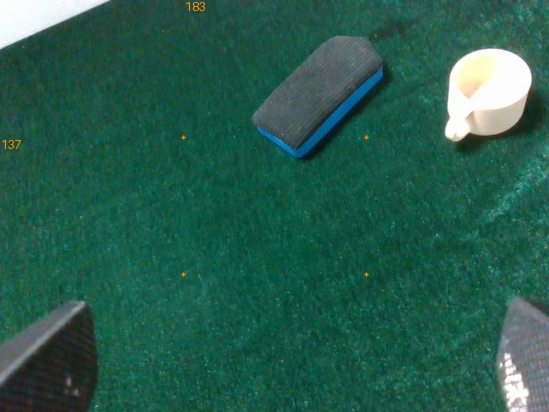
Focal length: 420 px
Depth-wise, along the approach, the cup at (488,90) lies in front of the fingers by twelve inches.
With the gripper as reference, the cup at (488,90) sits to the right.
